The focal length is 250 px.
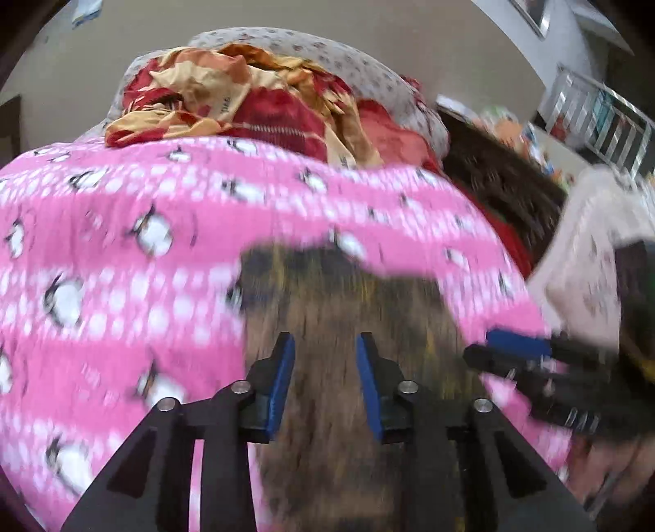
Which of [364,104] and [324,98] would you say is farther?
[364,104]

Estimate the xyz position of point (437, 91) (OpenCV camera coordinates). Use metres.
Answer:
(0.604, -0.999, 1.007)

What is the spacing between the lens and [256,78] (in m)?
0.489

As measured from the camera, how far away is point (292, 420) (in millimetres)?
132

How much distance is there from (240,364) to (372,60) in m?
1.007

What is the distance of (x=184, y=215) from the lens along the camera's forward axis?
19.3 cm

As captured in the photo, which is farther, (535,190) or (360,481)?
(535,190)

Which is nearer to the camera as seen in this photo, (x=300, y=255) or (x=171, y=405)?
(x=171, y=405)

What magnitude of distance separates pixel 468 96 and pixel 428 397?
5.476ft

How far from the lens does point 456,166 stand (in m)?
1.060

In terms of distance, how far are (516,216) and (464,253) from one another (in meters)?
0.790

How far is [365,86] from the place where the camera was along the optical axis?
0.697 metres

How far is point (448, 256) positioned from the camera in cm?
32.8

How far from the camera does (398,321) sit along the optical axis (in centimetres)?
21.3

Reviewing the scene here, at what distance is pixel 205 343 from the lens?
0.528 feet

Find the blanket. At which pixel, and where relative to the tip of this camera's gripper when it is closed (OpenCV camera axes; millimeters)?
(122,245), offset (-176, -60, 33)

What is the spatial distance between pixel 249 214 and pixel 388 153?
0.658 m

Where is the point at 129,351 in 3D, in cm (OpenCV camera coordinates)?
(-14.3, 5.6, 13.5)

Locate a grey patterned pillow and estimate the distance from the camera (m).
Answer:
(360, 61), 0.646 m

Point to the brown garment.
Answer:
(348, 295)
